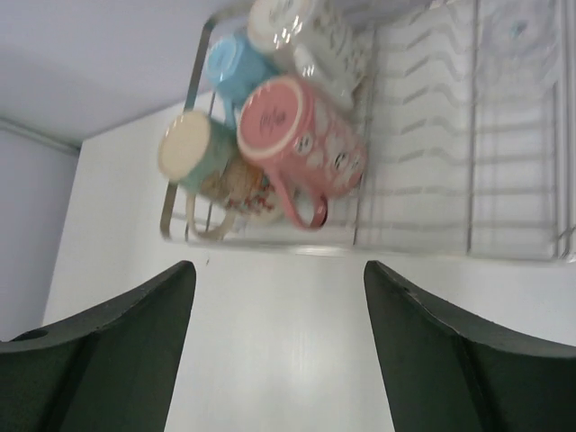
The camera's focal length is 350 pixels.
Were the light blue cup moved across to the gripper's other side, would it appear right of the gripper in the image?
yes

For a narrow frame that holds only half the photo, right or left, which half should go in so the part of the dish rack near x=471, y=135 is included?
right

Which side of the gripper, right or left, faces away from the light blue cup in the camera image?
right

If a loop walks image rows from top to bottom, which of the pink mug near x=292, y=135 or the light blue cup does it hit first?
the light blue cup

